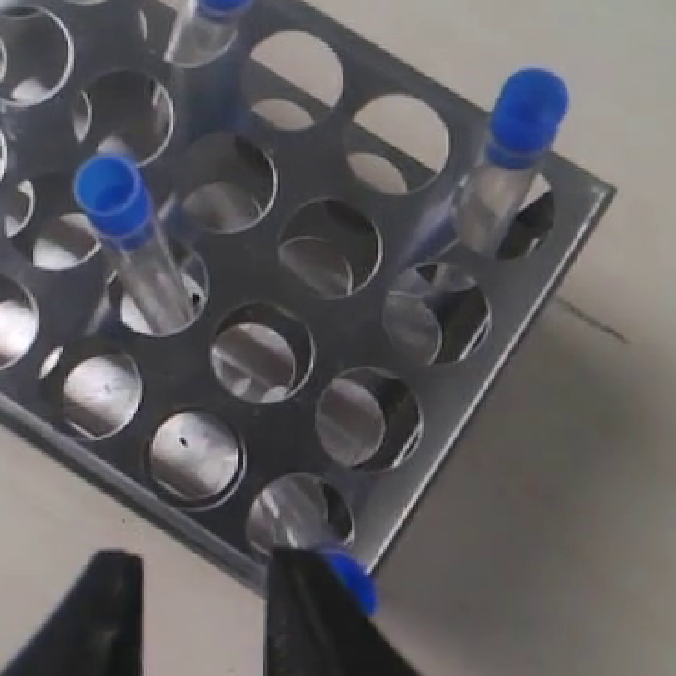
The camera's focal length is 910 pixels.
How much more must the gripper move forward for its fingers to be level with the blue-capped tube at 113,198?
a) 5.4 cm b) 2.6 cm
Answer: a) 5.4 cm
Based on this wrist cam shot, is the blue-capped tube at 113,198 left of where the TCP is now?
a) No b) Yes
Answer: b) Yes
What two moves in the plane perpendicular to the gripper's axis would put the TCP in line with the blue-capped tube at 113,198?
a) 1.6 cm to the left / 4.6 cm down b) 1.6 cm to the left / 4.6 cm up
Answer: b) 1.6 cm to the left / 4.6 cm up
